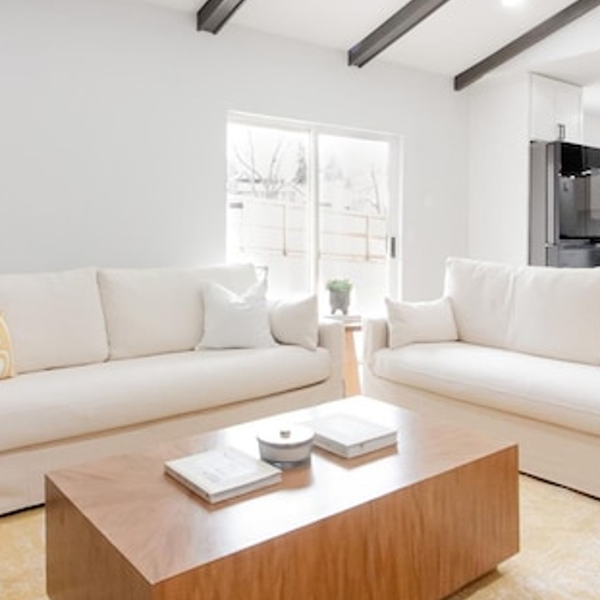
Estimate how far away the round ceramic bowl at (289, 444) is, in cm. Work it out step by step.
Edges: (257, 446), (313, 446)
Real span ≈ 15.8 cm
Span in the image = 313 − 257 = 56 px
Focal length ≈ 620 px
Depth = focal length × real span ÷ span in the image = 620 × 15.8 ÷ 56 = 174.9 cm
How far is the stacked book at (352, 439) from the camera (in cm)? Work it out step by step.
Edges: (308, 423), (394, 445)
Real span ≈ 27.1 cm
Span in the image = √((394 − 308)² + (445 − 423)²) = 89 px
Depth = focal length × real span ÷ span in the image = 620 × 27.1 ÷ 89 = 188.8 cm
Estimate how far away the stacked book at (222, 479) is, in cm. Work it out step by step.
Edges: (164, 464), (281, 473)
Real span ≈ 30.7 cm
Span in the image = √((281 − 164)² + (473 − 464)²) = 117 px
Depth = focal length × real span ÷ span in the image = 620 × 30.7 ÷ 117 = 162.7 cm
